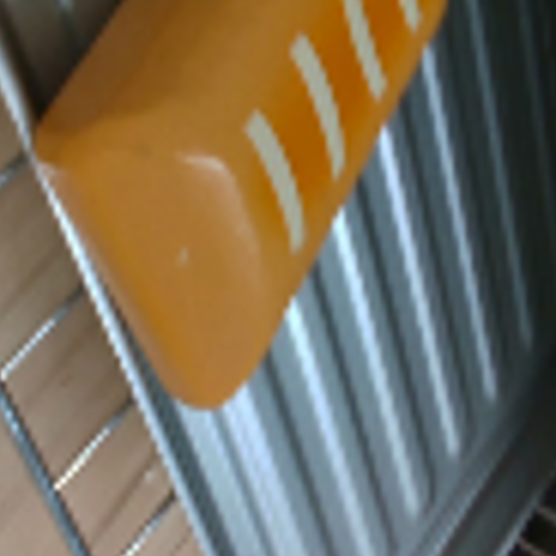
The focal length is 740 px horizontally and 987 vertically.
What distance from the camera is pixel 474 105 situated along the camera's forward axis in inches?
8.71

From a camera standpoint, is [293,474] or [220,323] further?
[293,474]

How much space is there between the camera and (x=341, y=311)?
0.660 feet

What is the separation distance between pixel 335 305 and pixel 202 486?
0.051 meters

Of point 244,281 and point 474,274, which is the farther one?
point 474,274

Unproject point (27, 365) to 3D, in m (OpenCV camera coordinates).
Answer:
(-0.088, 0.023, 0.258)

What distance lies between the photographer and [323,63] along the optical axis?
13.8cm

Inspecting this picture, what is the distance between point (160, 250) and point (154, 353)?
20 mm

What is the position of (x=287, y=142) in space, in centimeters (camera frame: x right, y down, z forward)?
(0.2, -1.8, 13.4)

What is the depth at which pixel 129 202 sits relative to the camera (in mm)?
125

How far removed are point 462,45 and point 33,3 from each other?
0.124 meters

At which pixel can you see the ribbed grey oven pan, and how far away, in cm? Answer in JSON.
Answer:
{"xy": [432, 420], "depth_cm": 23.4}

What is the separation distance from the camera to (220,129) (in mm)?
126

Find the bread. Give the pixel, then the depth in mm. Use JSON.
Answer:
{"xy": [232, 129], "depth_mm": 127}

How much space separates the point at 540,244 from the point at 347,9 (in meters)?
0.140

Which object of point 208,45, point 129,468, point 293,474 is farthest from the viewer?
point 129,468

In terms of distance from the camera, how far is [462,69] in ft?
0.706

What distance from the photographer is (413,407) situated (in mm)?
227

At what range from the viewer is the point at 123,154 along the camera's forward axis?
0.122 m
